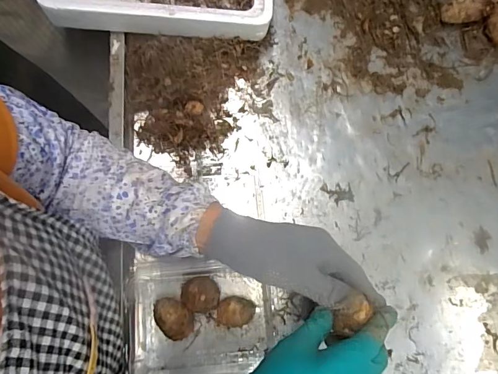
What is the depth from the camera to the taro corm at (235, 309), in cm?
48.6
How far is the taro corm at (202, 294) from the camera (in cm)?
48.5
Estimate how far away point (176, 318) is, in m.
0.456
